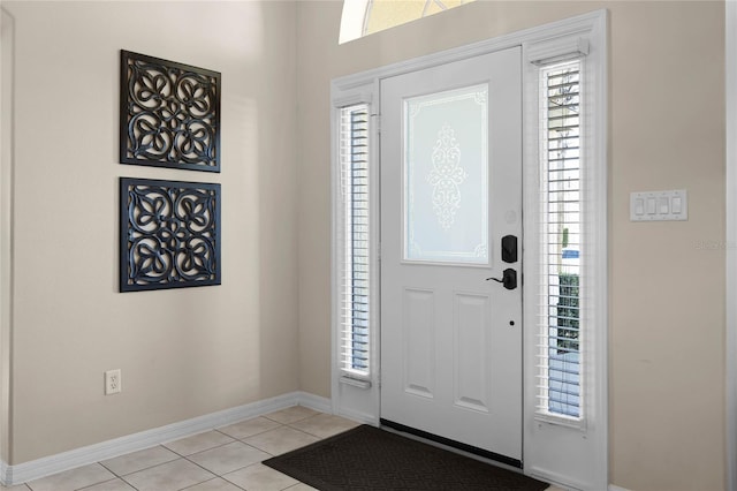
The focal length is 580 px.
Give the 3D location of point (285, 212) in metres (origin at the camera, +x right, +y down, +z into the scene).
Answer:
(-0.54, -0.21, 3.72)

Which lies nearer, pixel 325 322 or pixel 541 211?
pixel 541 211

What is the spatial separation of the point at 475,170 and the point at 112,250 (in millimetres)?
1849

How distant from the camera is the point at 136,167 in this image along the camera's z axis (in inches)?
117

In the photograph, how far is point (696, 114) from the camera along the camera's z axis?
2.17 meters

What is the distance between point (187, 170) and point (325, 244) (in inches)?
37.0

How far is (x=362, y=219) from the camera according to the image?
3.41m

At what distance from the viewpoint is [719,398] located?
214 centimetres

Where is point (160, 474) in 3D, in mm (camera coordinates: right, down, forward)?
(-974, 1071, 2711)

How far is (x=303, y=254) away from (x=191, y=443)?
131 cm

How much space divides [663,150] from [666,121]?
111 mm

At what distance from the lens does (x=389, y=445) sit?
9.97 feet

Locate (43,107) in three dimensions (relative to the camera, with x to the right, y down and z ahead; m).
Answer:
(-1.49, -0.63, 2.65)

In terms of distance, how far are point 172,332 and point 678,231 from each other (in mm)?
2505

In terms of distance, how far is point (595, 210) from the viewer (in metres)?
2.42

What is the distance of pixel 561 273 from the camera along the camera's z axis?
8.40ft

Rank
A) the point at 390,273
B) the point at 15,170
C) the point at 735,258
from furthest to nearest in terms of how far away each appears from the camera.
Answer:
the point at 390,273, the point at 15,170, the point at 735,258

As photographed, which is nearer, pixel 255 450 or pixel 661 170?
pixel 661 170

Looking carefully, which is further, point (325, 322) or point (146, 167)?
point (325, 322)

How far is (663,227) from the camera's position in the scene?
226cm

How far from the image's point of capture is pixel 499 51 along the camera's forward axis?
2754mm

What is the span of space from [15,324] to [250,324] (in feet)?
4.23

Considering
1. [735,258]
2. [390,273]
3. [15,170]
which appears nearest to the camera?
[735,258]
